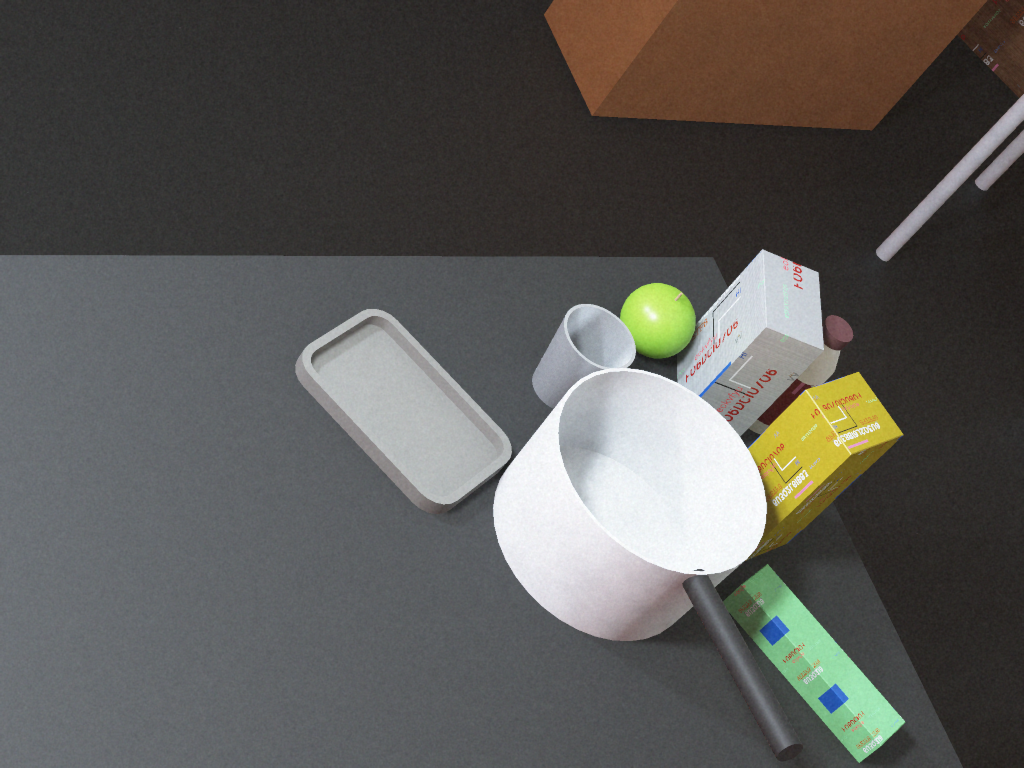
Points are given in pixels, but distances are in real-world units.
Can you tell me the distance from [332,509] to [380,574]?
66mm

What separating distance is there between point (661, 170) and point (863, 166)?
1.526 feet

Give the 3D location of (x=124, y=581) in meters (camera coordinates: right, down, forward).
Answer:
(-0.285, 0.145, 1.547)

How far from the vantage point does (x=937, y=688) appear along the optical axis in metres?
2.981

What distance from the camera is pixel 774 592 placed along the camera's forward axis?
1812 mm

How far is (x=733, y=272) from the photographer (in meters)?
3.313

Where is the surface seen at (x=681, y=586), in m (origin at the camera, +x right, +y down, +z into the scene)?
(0.135, 0.162, 1.677)

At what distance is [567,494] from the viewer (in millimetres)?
1658

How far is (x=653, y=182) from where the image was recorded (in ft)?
10.991

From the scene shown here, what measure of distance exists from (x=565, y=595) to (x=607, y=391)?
0.612 feet

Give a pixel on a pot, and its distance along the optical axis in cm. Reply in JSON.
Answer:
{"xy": [653, 504], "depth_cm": 184.8}

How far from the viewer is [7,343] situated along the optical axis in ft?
5.324

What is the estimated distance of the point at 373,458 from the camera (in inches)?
68.02

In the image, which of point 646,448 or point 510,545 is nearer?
point 510,545

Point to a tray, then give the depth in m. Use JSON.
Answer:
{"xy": [403, 410], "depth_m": 1.774}

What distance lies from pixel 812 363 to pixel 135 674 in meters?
0.710

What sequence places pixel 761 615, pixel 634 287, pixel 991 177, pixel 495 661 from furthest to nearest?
pixel 991 177, pixel 634 287, pixel 761 615, pixel 495 661

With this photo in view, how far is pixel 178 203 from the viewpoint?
2833mm
